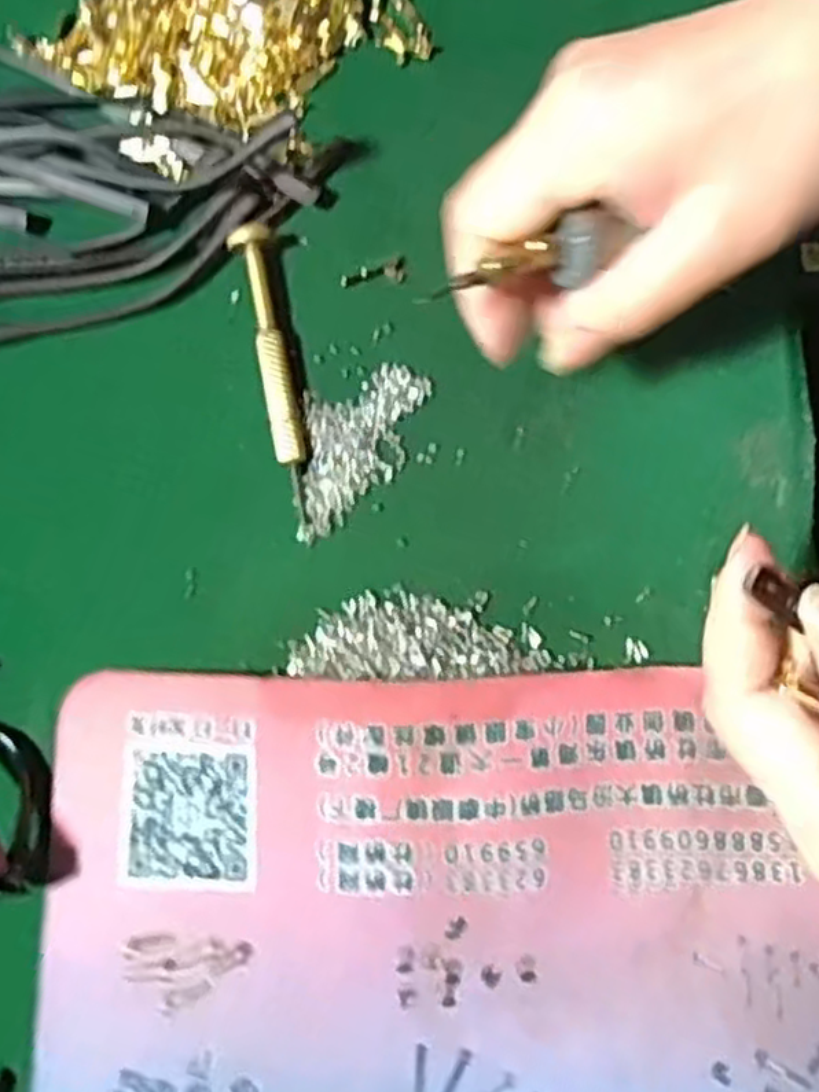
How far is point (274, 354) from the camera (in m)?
0.287
